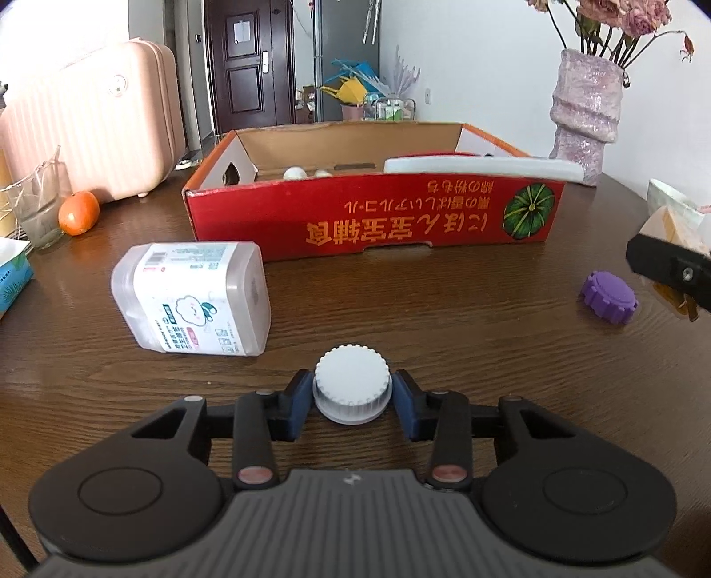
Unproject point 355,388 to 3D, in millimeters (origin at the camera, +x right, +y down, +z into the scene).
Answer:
(1, 40, 139)

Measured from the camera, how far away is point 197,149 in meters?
3.345

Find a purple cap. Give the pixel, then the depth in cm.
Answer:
(609, 297), 20.7 cm

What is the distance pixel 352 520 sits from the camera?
47 mm

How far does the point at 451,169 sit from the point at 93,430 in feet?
1.179

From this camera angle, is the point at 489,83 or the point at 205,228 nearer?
the point at 205,228

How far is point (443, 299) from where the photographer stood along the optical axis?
9.06 inches

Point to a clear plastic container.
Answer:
(193,298)

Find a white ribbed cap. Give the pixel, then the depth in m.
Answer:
[352,383], 0.142 m

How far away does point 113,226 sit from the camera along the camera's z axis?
1.112 feet

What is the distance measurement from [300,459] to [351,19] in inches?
121.94

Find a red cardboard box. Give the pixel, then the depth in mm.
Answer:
(373,218), 250 mm

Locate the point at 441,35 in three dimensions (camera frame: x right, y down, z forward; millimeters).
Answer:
(440, -1316, 1255)

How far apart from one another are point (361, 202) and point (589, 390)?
20.6 cm

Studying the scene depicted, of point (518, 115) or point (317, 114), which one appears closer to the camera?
point (518, 115)

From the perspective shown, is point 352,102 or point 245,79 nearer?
point 352,102

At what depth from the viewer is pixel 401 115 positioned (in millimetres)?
1710

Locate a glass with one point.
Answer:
(37, 209)

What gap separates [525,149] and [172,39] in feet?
12.118

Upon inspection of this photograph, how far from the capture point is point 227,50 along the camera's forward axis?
10.721ft

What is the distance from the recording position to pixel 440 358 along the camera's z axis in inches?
7.51

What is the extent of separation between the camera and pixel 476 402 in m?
0.166
